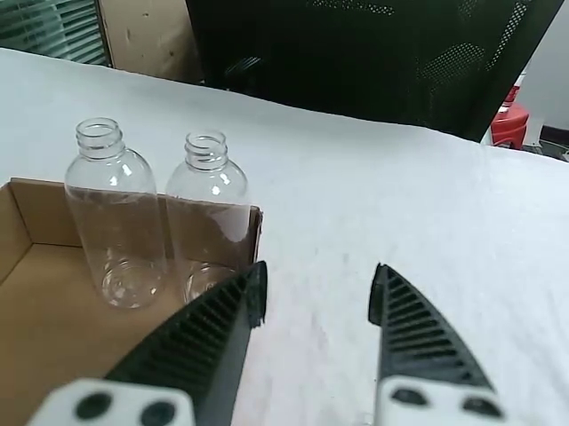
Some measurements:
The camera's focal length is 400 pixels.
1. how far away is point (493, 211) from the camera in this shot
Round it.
The camera is 34 cm from point (493, 211).
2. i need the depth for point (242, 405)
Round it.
20 cm, roughly.
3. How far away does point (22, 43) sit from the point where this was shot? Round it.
82 cm, roughly.
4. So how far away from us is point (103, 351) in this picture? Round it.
Looks like 22 cm.
